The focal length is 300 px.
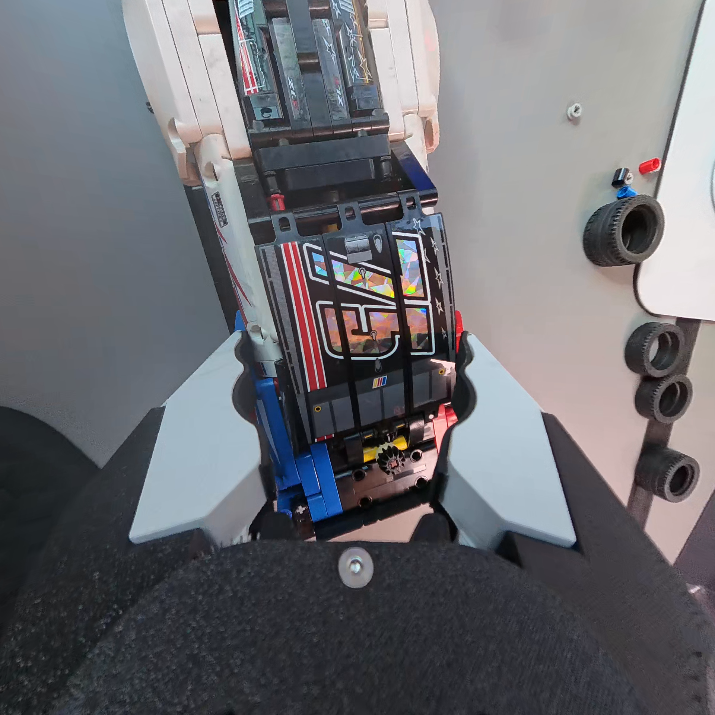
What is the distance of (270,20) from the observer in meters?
0.108

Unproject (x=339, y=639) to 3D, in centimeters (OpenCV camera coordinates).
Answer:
(-0.3, 4.0, 4.2)

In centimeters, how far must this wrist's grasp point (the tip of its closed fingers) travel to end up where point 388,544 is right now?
11.1

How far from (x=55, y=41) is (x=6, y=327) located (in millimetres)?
130

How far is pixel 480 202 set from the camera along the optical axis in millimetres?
190

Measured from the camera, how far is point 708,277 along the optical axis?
0.796ft

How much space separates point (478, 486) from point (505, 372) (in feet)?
0.159

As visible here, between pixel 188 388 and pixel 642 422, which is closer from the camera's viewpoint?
pixel 188 388

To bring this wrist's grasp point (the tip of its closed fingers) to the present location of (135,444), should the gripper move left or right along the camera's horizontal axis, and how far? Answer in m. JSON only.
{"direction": "left", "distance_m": 0.056}

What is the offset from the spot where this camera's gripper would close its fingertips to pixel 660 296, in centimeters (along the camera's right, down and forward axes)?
(23.8, -3.3, 8.3)

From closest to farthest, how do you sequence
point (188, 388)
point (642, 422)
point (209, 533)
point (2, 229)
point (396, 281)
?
point (209, 533), point (188, 388), point (396, 281), point (2, 229), point (642, 422)

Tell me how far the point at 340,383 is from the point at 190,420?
0.054 m

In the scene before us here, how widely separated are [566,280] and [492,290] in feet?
0.198

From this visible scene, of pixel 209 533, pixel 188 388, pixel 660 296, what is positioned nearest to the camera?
pixel 209 533

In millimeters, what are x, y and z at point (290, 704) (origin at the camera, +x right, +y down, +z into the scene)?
(-8, 43, 37)

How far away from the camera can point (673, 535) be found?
30.2 cm

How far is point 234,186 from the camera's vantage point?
4.50 inches

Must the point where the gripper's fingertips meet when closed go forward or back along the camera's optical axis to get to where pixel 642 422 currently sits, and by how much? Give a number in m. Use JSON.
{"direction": "forward", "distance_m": 0.109}

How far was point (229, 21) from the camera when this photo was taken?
4.47 inches

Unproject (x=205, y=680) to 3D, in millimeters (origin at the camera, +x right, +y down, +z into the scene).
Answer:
(-20, 42, 39)

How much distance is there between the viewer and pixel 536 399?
0.754 ft

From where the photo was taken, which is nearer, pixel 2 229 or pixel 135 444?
pixel 135 444

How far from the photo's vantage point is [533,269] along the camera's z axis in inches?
8.18

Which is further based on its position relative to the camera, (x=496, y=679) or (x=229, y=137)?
(x=229, y=137)

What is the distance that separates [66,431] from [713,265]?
0.463 m

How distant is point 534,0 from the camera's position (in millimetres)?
174

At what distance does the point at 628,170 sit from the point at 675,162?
4.7 cm
